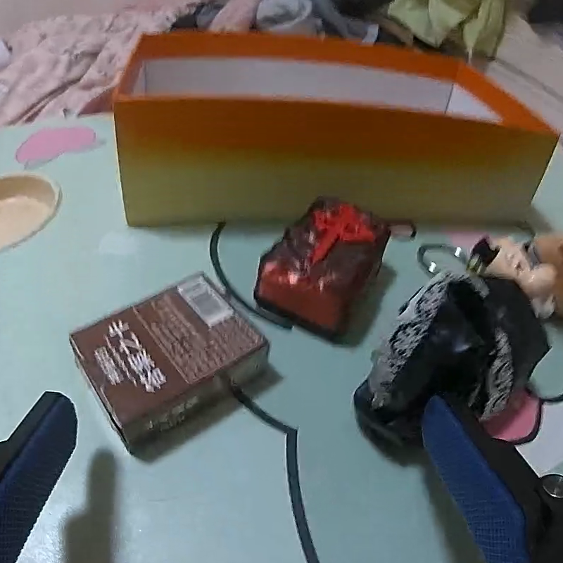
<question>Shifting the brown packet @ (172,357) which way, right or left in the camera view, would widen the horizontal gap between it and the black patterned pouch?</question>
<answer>left</answer>
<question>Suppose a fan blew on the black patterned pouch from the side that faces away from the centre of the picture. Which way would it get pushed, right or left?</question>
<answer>left</answer>
